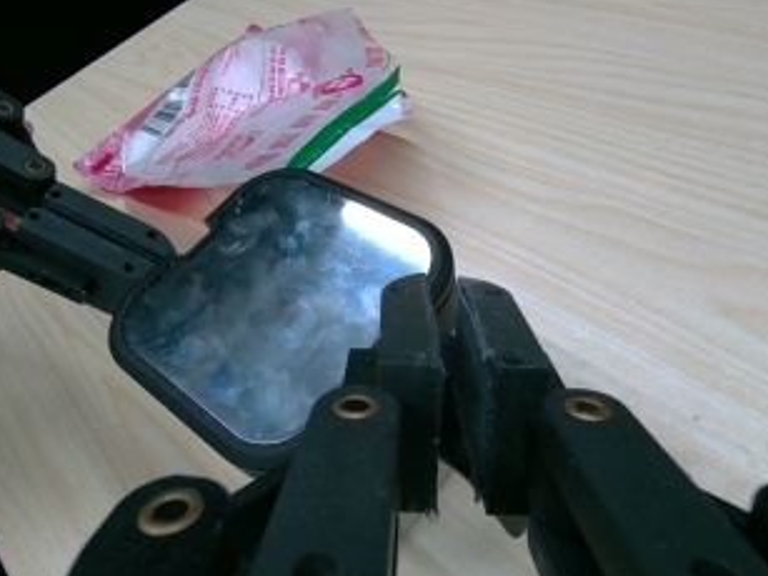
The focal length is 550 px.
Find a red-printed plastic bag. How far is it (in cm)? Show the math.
Location: (291, 96)
Endpoints: (151, 184), (375, 42)
Size in pixels = sqrt((375 - 151)^2 + (184 - 42)^2) = 265 px
Actual size: about 13.7 cm
Distance from the camera = focal length * actual size / size in pixels = 550 * 13.7 / 265 = 28.4 cm
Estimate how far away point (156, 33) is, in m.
0.463
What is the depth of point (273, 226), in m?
0.147
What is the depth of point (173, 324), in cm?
13.7
